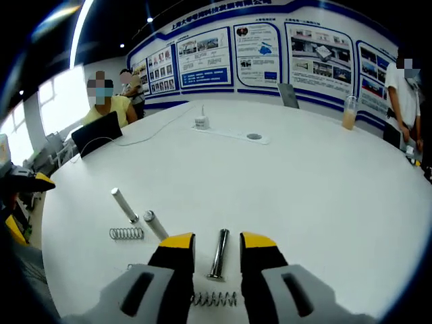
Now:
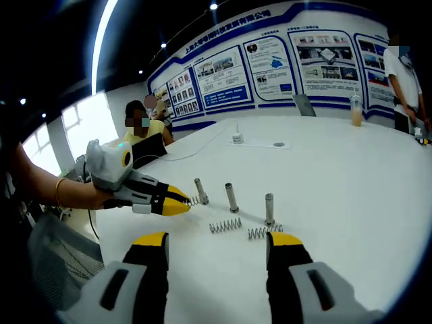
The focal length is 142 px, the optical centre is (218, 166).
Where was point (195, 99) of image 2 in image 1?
[172, 77]
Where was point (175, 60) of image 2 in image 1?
[159, 36]
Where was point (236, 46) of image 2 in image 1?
[225, 28]
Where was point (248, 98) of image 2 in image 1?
[228, 81]
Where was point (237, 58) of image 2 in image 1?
[223, 39]
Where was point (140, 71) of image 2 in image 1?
[122, 45]
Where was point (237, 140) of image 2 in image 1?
[200, 125]
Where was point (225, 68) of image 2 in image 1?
[208, 48]
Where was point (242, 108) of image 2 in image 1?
[220, 90]
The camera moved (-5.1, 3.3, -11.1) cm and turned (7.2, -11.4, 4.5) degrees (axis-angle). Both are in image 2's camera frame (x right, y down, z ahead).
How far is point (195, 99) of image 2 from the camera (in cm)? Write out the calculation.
In image 1: (172, 77)
Lens distortion: too large to triangulate
Depth by eye ≈ 296.6 cm
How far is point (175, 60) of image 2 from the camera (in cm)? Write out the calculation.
In image 1: (159, 36)
Lens distortion: too large to triangulate
Depth by eye ≈ 264.9 cm
